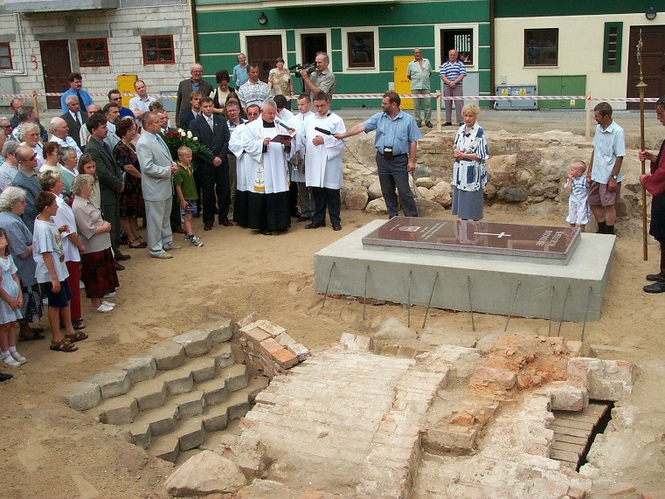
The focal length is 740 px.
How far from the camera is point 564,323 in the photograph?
763 cm

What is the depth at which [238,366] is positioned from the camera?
7712 millimetres

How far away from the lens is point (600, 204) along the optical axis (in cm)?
969

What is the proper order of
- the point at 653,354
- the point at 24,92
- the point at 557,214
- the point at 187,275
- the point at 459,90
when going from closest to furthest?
the point at 653,354 → the point at 187,275 → the point at 557,214 → the point at 459,90 → the point at 24,92

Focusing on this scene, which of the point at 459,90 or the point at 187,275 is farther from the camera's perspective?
the point at 459,90

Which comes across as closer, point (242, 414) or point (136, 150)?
point (242, 414)

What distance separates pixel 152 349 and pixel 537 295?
401cm

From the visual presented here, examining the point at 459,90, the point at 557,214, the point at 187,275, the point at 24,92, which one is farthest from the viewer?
the point at 24,92

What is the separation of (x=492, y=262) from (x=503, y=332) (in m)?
0.84

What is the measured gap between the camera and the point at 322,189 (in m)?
10.9

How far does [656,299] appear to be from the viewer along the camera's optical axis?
26.3 feet

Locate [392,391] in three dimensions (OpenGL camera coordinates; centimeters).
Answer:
(50, -118, -617)

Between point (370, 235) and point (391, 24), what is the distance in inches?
513

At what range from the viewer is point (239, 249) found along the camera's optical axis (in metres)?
10.3

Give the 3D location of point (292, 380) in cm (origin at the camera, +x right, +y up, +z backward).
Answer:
(-36, -118, -663)

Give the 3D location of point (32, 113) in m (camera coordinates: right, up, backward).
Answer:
(-3.95, 1.80, -9.74)

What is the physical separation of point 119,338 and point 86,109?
205 inches

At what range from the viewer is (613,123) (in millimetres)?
9295

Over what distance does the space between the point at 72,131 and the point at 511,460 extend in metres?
8.17

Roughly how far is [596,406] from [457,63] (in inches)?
429

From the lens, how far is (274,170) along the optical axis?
1081 cm

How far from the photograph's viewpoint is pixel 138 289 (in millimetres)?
8830
